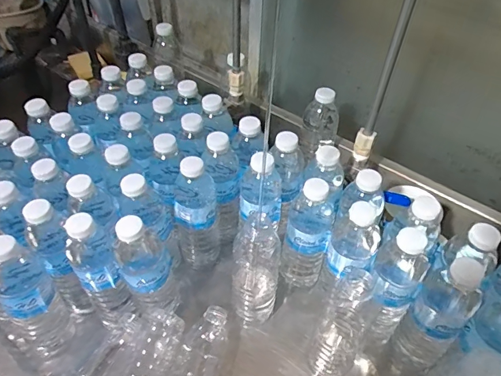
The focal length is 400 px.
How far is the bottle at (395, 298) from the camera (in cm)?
52.4
